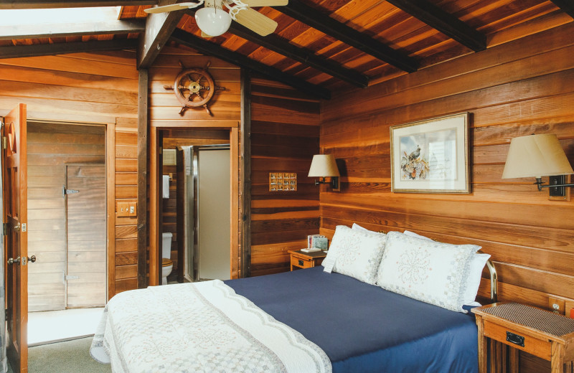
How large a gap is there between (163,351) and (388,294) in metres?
1.61

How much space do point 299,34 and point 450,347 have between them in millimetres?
2585

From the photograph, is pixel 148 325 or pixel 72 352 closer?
pixel 148 325

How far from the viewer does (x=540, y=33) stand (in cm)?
240

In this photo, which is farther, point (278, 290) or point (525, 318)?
point (278, 290)

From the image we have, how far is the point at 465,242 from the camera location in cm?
286

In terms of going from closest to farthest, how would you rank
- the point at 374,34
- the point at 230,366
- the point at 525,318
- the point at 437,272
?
1. the point at 230,366
2. the point at 525,318
3. the point at 437,272
4. the point at 374,34

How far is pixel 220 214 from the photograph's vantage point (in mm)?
5277

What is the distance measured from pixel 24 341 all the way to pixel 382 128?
3.33 m

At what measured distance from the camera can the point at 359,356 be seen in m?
1.85

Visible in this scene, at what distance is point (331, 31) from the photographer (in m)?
2.86

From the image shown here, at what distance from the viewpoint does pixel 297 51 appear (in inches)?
137

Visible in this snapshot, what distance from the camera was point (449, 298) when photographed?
241 cm

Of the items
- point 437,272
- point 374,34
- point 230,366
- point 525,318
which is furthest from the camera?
point 374,34

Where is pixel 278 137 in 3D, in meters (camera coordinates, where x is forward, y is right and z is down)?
(4.27, -0.09, -0.55)

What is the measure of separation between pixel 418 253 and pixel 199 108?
2.57 metres

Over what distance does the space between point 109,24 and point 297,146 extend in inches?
86.0

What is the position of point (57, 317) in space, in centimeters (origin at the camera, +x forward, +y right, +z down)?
(408, -245, 140)

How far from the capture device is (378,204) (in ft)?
12.0

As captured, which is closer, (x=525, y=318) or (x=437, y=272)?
(x=525, y=318)

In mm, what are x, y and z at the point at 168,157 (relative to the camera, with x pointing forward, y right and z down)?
(5410, -1670, -411)

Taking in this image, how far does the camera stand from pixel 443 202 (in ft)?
9.94

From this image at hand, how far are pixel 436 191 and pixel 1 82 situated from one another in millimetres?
3775
